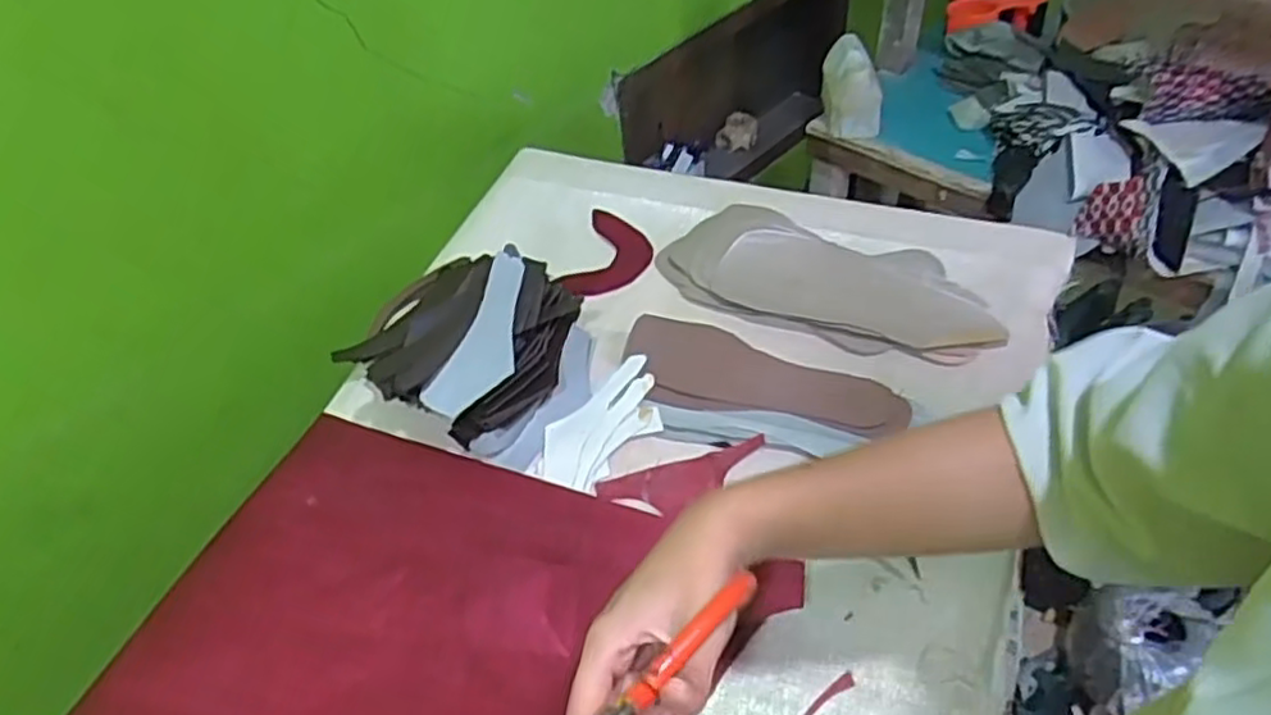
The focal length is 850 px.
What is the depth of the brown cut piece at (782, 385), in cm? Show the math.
Opposite edges: (624, 353), (908, 402)
True span ≈ 25.6 cm
Span in the image = √((908 − 624)² + (402 − 353)²) = 288 px
Distance = focal length × true span ÷ span in the image = 850 × 25.6 ÷ 288 = 75.6 cm
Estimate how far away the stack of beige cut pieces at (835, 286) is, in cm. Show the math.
Opposite edges: (662, 252), (1008, 332)
True span ≈ 34.1 cm
Span in the image = √((1008 − 662)² + (332 − 252)²) = 355 px
Distance = focal length × true span ÷ span in the image = 850 × 34.1 ÷ 355 = 81.6 cm
